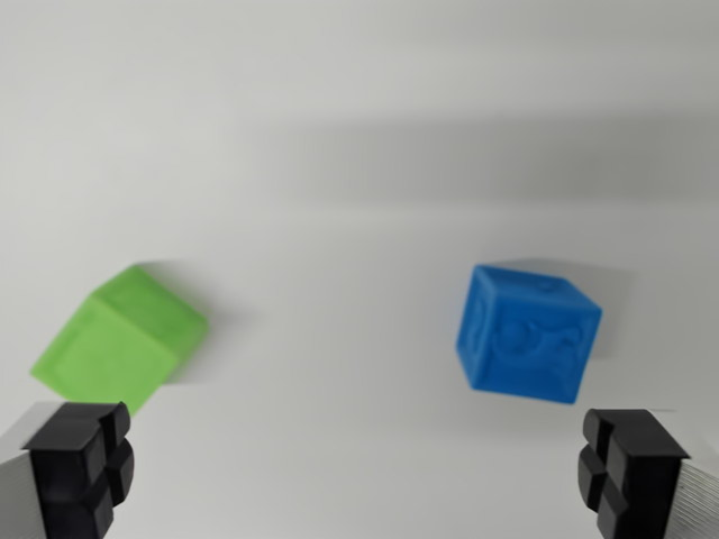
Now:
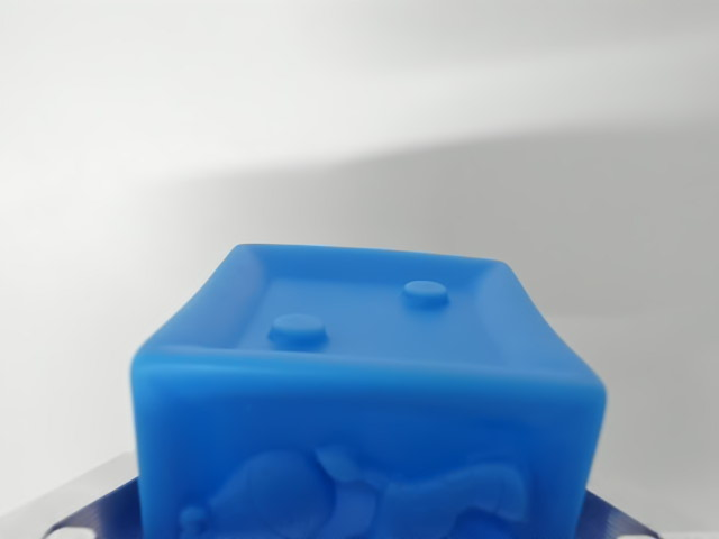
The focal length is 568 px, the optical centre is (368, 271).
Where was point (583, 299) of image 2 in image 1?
[634, 336]
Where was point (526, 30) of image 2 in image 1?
[625, 188]
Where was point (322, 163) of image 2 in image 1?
[500, 244]
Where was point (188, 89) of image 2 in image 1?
[435, 197]
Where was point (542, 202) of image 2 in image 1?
[619, 279]
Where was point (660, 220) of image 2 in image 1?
[682, 296]
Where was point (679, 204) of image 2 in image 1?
[694, 289]
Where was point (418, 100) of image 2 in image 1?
[560, 217]
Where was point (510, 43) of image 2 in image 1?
[615, 194]
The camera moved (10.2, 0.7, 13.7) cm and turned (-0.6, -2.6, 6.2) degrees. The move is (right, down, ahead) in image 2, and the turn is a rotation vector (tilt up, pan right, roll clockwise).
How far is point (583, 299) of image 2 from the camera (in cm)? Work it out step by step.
Match in image 1: (634, 336)
Lens distortion: small
Corrected for the turn = (634, 336) rotated by (0.6, 2.6, -6.2) degrees = (671, 300)
Shift in x = 671 − 583 = 88 px
Pixels from centre = 671 − 368 = 303 px
Depth = (focal length × move right − pixels from centre × move ahead) / shift = (568 × 10.2 − 303 × 13.7) / 88 = (5793.6 − 4151.1) / 88 = 1642.5 / 88 = 18.7 cm
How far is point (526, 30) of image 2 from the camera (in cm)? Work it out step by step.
Match in image 1: (625, 188)
Lens distortion: small
Corrected for the turn = (625, 188) rotated by (0.6, 2.6, -6.2) degrees = (646, 151)
Shift in y = 151 − 30 = 121 px
Pixels from centre = 151 − 271 = -120 px
Depth = (focal length × move down − pixels from centre × move ahead) / shift = (568 × 0.7 − (-120) × 13.7) / 121 = (397.6 − (-1644)) / 121 = 2041.6 / 121 = 16.9 cm
